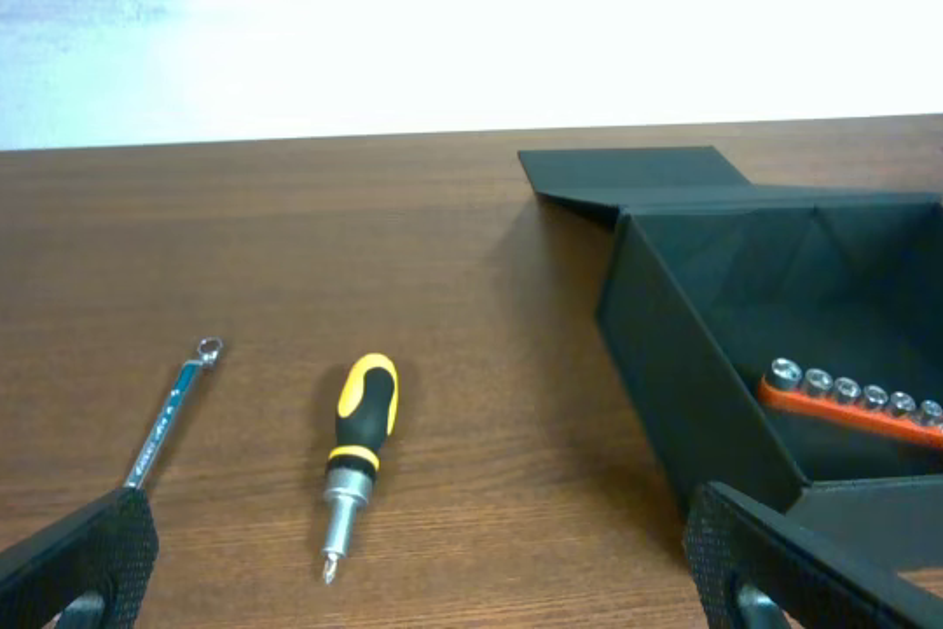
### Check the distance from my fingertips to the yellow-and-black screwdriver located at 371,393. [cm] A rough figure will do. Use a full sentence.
The gap from the gripper tips to the yellow-and-black screwdriver located at 371,393 is around 20 cm.

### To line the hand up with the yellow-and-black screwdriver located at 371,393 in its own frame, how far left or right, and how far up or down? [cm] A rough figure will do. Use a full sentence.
To center the yellow-and-black screwdriver located at 371,393 on the tool axis, the gripper moves 3 cm left and 9 cm down.

